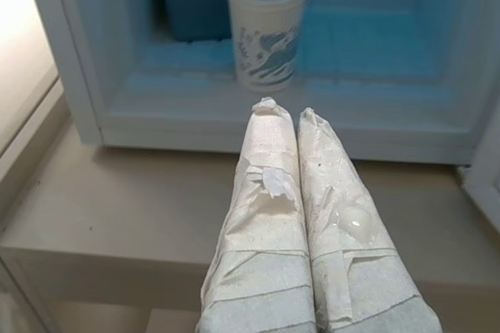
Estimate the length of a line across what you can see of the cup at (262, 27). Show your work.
Real size: about 5.9 cm
Opposite edges: (232, 31), (300, 22)
Size in the image = sqrt((300 - 232)^2 + (31 - 22)^2) = 69 px
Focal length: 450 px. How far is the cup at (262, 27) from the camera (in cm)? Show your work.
Depth = focal length * real size / size in the image = 450 * 5.9 / 69 = 38.5 cm
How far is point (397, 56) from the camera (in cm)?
47.2
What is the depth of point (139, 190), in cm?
41.1
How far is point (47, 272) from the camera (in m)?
0.39
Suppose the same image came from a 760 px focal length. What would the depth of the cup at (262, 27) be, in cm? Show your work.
Depth = focal length * real size / size in the image = 760 * 5.9 / 69 = 65.0 cm
